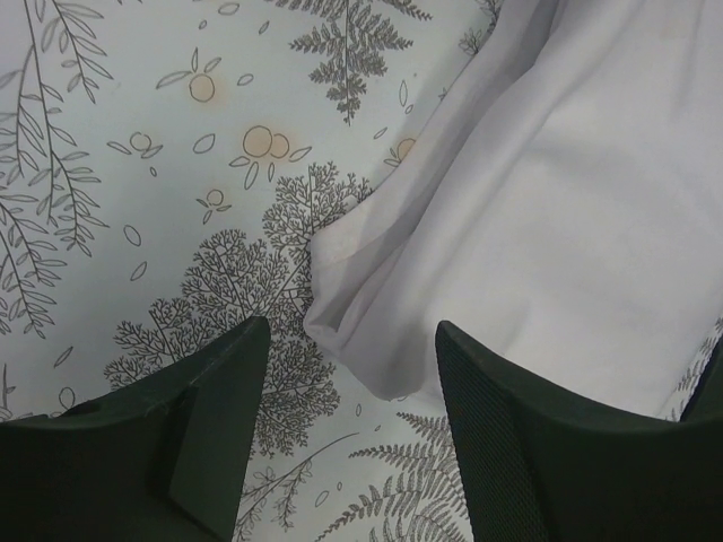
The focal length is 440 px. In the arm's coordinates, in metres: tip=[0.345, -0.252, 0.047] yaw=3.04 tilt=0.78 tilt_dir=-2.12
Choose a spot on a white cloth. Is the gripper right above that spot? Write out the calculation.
White cloth: at (548, 219)
Where the gripper would land: (326, 311)
Offset right in the picture ≈ 0.092 m
Offset up in the picture ≈ 0.035 m
Picture right, in the arm's axes = (cos(yaw), sin(yaw)) = (cos(3.04), sin(3.04)) = (-0.995, 0.101)
Picture up, in the arm's axes = (-sin(yaw), cos(yaw)) = (-0.101, -0.995)
Move = offset right × picture right + offset up × picture up = 0.092 × (-0.995, 0.101) + 0.035 × (-0.101, -0.995) = (-0.095, -0.026) m
New position = tip + move = (0.345, -0.252) + (-0.095, -0.026) = (0.250, -0.278) m
Length of the move = √((-0.095)² + (-0.026)²) = 0.098 m
Lined up (within 0.02 m)? 0.098 ≥ 0.02, so no
